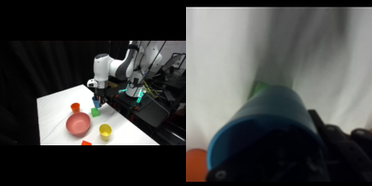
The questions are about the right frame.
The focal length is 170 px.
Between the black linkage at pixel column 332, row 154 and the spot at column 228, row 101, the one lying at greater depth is the spot at column 228, row 101.
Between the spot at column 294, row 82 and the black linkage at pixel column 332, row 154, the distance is 168 mm.
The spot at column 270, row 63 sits 248 mm from the camera.
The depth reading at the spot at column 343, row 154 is 86 mm.
